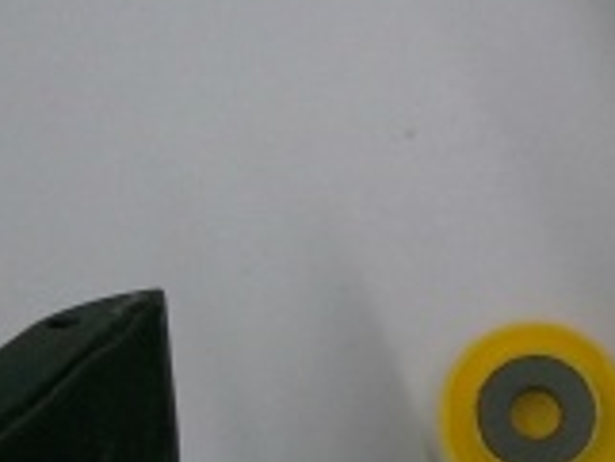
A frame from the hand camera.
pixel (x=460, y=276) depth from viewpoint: 5.5 inches
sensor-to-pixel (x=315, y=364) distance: 5.5 inches
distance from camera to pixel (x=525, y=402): 4.9 inches
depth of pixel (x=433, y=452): 5.1 inches
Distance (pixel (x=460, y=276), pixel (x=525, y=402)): 1.0 inches
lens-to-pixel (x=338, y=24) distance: 6.6 inches
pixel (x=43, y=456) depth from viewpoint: 2.8 inches
